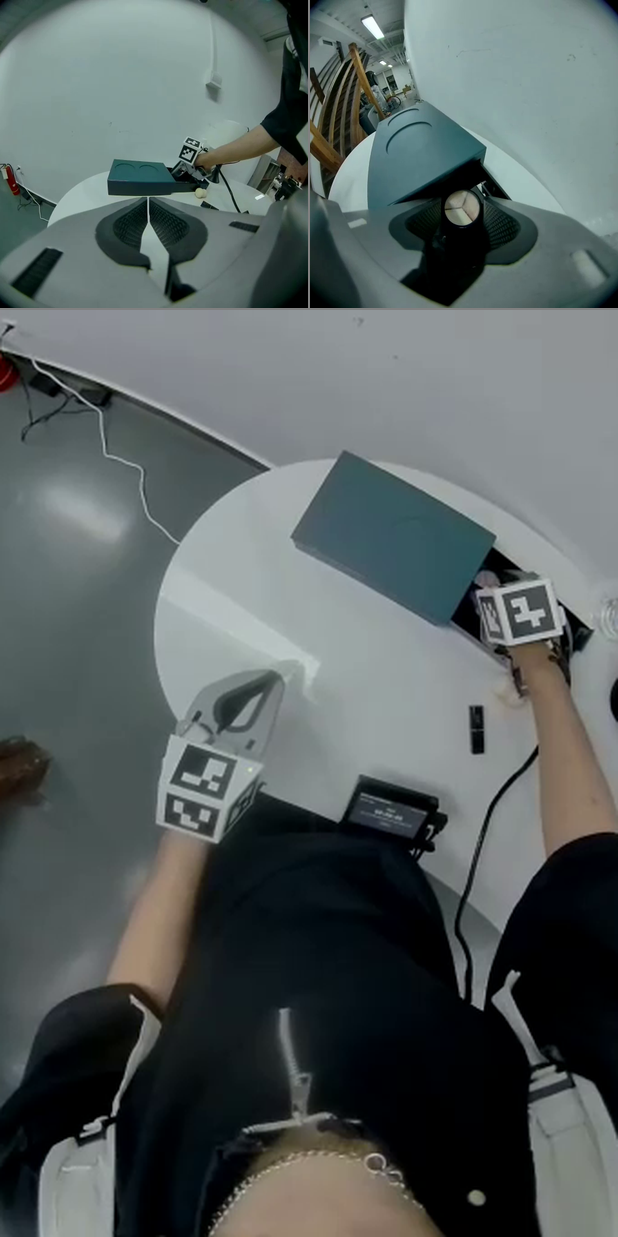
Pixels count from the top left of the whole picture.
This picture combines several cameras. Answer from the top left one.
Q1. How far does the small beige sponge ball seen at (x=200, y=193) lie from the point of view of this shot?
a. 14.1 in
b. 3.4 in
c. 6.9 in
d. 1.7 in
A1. a

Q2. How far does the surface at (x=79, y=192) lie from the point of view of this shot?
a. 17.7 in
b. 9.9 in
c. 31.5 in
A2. b

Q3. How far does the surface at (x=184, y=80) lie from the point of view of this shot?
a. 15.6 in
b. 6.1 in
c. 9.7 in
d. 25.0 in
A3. a

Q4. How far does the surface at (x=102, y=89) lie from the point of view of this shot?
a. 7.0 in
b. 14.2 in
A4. b

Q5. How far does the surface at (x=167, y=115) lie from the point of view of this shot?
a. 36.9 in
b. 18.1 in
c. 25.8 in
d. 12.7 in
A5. b

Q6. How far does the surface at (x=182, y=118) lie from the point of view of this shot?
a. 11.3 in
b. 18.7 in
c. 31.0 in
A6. b

